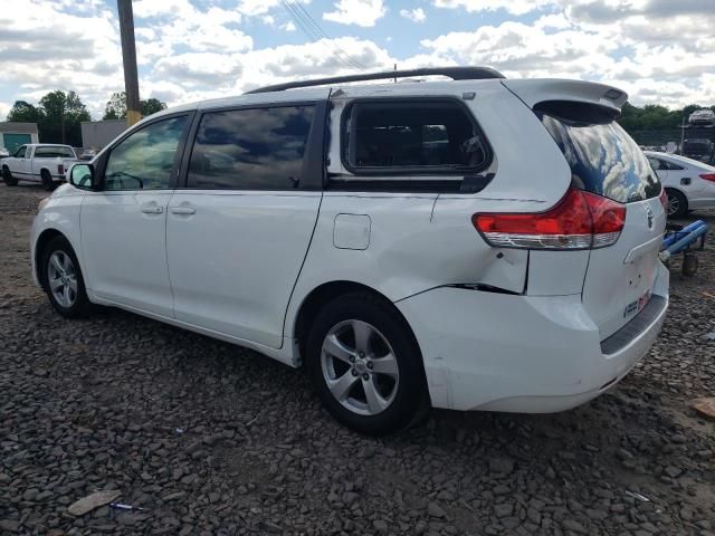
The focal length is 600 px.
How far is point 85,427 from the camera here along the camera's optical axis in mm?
3287

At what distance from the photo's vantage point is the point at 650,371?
4.20 metres

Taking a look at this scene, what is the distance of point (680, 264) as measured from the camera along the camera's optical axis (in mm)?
7996

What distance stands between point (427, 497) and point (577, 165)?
163cm

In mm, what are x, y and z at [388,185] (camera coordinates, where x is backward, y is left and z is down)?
(-2980, -152, -406)

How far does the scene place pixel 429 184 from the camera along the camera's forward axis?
2863 mm

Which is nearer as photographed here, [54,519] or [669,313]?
[54,519]

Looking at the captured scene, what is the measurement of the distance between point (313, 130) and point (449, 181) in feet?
2.99

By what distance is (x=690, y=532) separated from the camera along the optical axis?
8.30ft

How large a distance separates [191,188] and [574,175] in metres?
2.38

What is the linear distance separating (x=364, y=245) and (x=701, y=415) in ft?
7.52

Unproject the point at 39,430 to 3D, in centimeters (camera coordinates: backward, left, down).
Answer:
(-323, 171, 87)

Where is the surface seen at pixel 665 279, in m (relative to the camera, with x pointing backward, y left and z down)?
(-3.68, -1.88, 0.07)

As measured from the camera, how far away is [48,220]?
505cm

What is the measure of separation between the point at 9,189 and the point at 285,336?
21857 mm

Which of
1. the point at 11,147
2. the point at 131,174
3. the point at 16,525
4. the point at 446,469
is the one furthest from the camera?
the point at 11,147

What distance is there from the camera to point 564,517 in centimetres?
260

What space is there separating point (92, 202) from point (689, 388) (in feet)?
14.6

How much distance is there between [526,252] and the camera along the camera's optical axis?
2.53m

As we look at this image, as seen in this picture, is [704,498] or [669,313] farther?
[669,313]

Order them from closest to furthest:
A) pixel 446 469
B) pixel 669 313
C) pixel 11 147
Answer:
pixel 446 469
pixel 669 313
pixel 11 147

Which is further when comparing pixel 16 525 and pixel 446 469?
pixel 446 469

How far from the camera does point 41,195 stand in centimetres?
1862
